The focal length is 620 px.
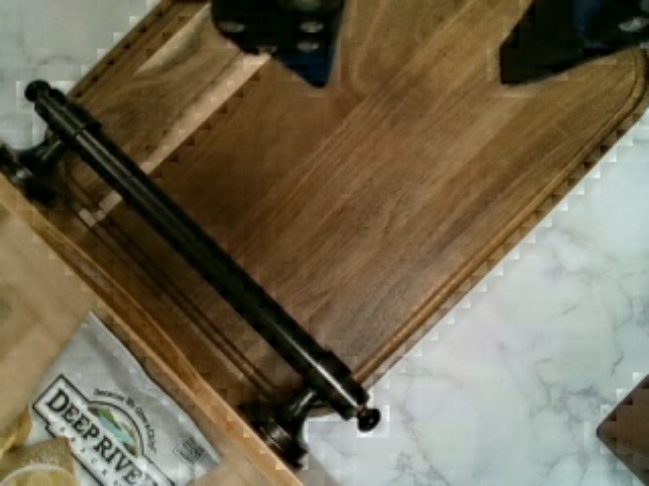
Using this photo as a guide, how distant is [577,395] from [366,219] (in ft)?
0.632

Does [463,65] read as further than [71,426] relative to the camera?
Yes

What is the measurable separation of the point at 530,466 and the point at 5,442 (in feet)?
1.150

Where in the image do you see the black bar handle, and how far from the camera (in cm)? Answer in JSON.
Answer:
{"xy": [199, 260], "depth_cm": 37.9}

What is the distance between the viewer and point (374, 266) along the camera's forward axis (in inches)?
17.70

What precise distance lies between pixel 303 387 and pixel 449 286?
0.138 m

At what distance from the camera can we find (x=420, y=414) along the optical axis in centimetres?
45.3

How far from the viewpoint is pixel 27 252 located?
43.8 cm

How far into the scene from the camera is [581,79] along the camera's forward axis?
0.464 meters

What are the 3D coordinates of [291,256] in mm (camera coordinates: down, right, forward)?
(10, -24, 450)

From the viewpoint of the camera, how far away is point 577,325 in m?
0.457

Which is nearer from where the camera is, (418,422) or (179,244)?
(179,244)

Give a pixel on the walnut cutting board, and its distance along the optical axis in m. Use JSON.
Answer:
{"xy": [382, 191], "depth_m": 0.455}

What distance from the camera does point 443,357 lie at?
45.7 cm

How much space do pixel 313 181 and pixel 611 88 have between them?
8.88 inches

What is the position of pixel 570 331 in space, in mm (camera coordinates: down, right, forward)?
(63, 175, 456)

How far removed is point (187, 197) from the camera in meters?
0.455

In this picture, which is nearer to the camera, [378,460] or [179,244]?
[179,244]

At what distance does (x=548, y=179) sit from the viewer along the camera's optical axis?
0.457m
